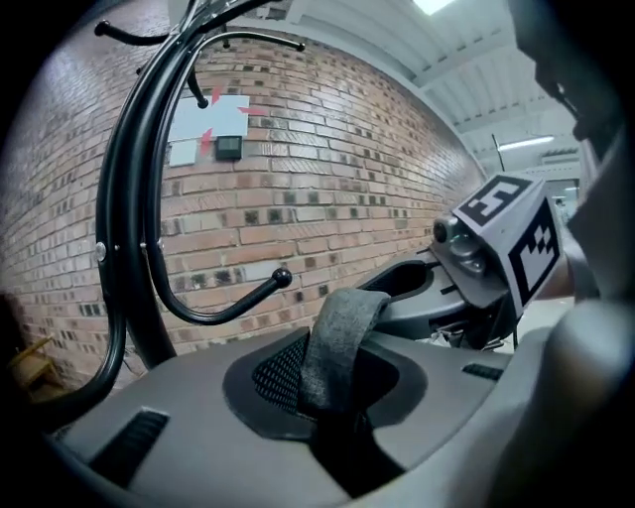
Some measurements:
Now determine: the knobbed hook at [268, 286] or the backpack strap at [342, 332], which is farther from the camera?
the knobbed hook
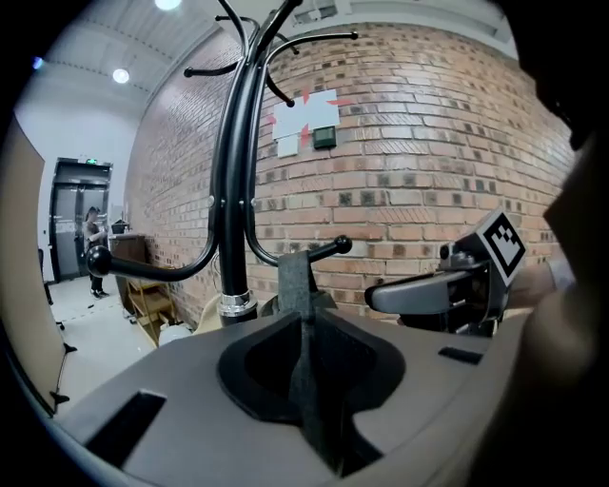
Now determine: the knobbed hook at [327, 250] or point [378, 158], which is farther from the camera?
point [378, 158]
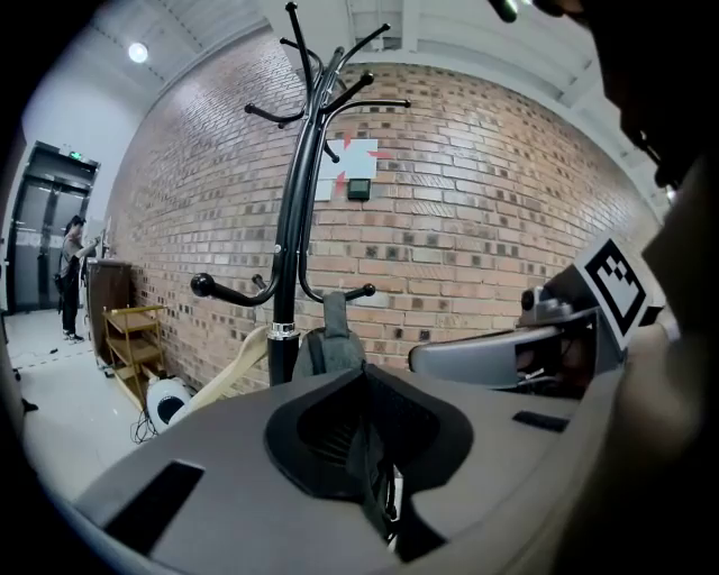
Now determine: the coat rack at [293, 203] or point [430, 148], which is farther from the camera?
point [430, 148]
